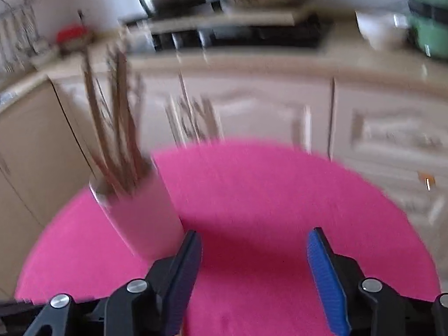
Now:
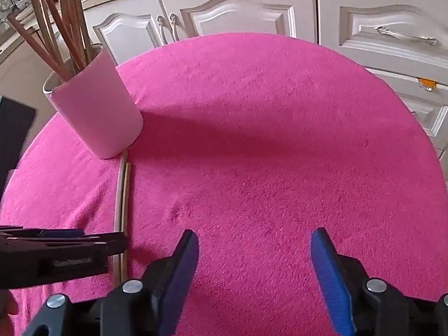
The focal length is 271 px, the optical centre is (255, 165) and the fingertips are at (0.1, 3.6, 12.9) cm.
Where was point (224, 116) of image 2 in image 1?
[261, 235]
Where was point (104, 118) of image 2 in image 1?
[153, 229]
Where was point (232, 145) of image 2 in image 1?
[271, 265]
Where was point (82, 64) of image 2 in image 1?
[136, 178]
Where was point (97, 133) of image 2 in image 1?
[143, 239]
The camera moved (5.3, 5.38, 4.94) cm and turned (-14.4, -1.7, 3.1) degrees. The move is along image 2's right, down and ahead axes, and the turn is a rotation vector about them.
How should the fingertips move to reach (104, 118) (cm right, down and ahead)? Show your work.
Match in image 1: (153, 229)
Lens distortion: too large to triangulate
Depth by eye ~ 24.8 cm
Right of the camera ~ -15.6 cm
Down from the camera ~ -4.9 cm
Offset = (right, down, depth) - fingertips = (-15.6, -4.9, 24.8) - (0.1, 3.6, 12.9) = (-15.7, -8.5, 11.9) cm
Would the fingertips close on that exact spot? no
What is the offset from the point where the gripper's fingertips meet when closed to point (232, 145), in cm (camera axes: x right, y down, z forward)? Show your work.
Match in image 1: (271, 265)
Lens distortion: small
Corrected for the turn = (271, 265) rotated by (14.4, 1.7, -3.1) degrees = (281, 192)
Shift in x = 281 - 232 = 49 px
Pixels from centre = 281 - 255 = 26 px
Depth = (focal length * move right - pixels from centre * move ahead) / shift = (271 * 5.3 - 26 * 4.94) / 49 = (1436.3 - 128.44) / 49 = 1307.86 / 49 = 26.7 cm
Right of the camera = (x - centre x) * depth / focal length = (232 - 255) * 26.7 / 271 = -2.3 cm
Down from the camera = (y - centre y) * depth / focal length = (145 - 165) * 26.7 / 271 = -2.0 cm
Offset = (right, down, depth) - fingertips = (-2.3, -2.0, 26.7) - (0.1, 3.6, 12.9) = (-2.4, -5.6, 13.8) cm
Would the fingertips close on that exact spot? no
